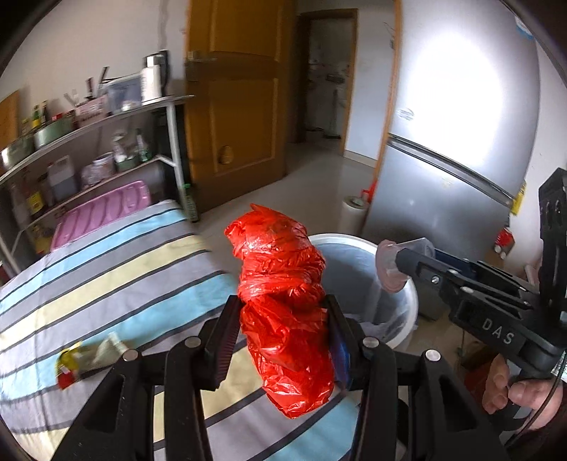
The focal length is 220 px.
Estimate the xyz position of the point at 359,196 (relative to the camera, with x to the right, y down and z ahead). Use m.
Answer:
(0.618, -0.370, 1.608)

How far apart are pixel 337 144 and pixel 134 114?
9.153 feet

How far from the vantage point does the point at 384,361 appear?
61 millimetres

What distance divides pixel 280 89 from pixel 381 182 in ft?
3.474

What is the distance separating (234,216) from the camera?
4.193 ft

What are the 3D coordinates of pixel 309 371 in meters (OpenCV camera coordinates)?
(0.013, 0.057, 0.085)

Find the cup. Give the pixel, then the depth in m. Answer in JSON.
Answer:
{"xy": [388, 270], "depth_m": 0.156}

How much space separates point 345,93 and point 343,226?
3135 mm

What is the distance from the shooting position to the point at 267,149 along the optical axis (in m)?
1.440

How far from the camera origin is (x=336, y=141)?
3040 millimetres

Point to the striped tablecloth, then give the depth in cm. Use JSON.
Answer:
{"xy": [106, 277], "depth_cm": 24.6}

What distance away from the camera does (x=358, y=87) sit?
181.2 centimetres

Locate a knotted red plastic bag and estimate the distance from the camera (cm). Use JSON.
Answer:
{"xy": [284, 284], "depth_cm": 9.8}

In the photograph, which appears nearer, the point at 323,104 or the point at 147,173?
the point at 147,173

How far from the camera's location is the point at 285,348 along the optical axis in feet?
0.265

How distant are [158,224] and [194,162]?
0.886m

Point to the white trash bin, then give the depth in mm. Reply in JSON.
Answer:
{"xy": [408, 319], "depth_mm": 268}

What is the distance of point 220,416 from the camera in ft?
0.461

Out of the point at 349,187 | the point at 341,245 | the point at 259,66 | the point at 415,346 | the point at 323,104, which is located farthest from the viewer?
the point at 323,104

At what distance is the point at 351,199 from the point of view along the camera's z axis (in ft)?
3.350

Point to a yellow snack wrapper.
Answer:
(89, 358)
